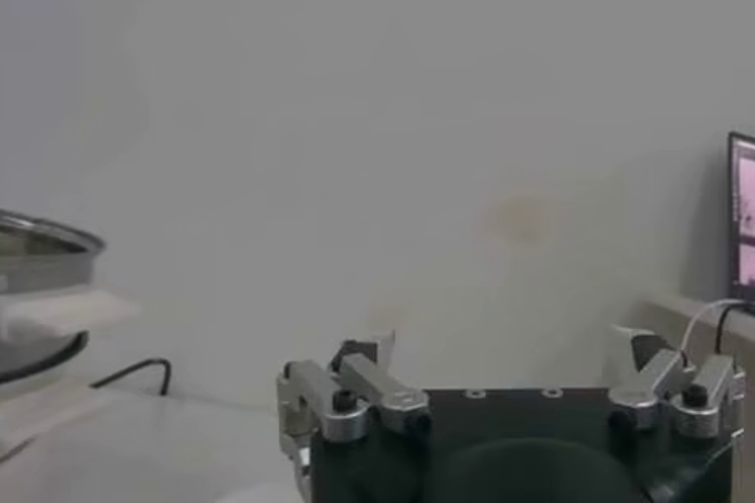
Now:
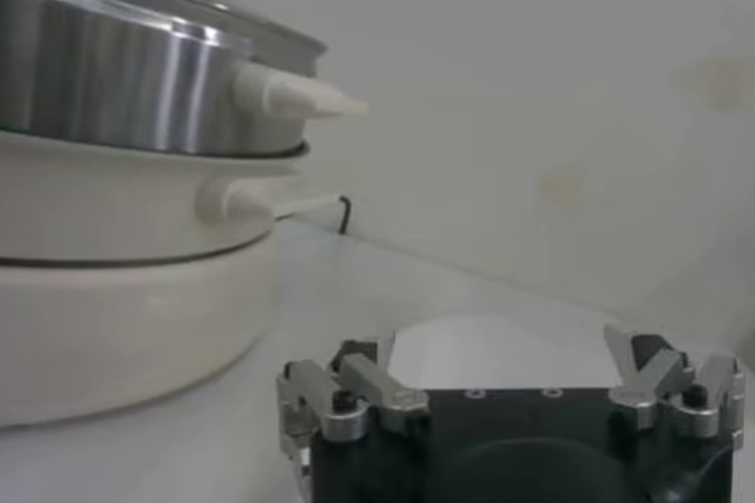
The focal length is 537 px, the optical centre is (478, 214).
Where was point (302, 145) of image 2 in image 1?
[76, 342]
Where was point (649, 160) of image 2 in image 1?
[463, 295]
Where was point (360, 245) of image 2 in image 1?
[182, 406]
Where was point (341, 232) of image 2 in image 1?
[161, 394]
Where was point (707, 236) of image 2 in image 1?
[523, 358]
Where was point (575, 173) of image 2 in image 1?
[397, 312]
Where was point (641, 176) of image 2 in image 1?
[458, 310]
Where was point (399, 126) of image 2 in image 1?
[221, 281]
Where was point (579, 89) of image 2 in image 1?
[394, 236]
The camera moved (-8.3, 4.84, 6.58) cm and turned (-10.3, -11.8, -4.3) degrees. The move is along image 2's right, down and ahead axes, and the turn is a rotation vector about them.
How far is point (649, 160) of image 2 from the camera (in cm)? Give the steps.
In image 1: (463, 295)
Lens distortion: small
With the camera's turn undone = (463, 295) rotated by (10.3, 11.8, 4.3) degrees = (572, 201)
Parallax in x = 572 - 649 = -77 px
Pixels from centre = 572 - 478 = 94 px
Depth = (focal length * move right - pixels from centre * move ahead) / parallax = (537 * (-8.3) - 94 * 6.58) / (-77) = (-4457.1 - 618.52) / (-77) = -5075.62 / (-77) = 65.9 cm
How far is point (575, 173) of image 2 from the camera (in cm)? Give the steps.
In image 1: (397, 312)
Lens distortion: small
With the camera's turn undone = (397, 312) rotated by (10.3, 11.8, 4.3) degrees = (505, 212)
Parallax in x = 505 - 575 = -70 px
Pixels from centre = 505 - 478 = 27 px
Depth = (focal length * move right - pixels from centre * move ahead) / parallax = (537 * (-8.3) - 27 * 6.58) / (-70) = (-4457.1 - 177.66) / (-70) = -4634.76 / (-70) = 66.2 cm
